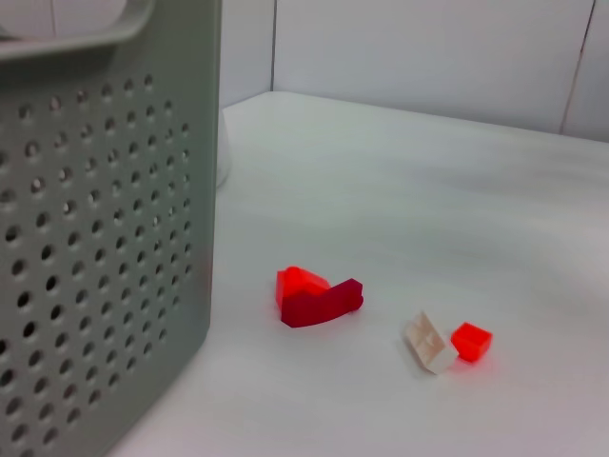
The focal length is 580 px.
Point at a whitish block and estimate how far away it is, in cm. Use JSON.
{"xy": [436, 352], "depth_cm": 28.6}
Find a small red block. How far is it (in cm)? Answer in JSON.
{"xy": [470, 340], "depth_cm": 29.5}
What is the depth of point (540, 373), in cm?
29.3
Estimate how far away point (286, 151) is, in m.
0.589
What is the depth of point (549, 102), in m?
0.719
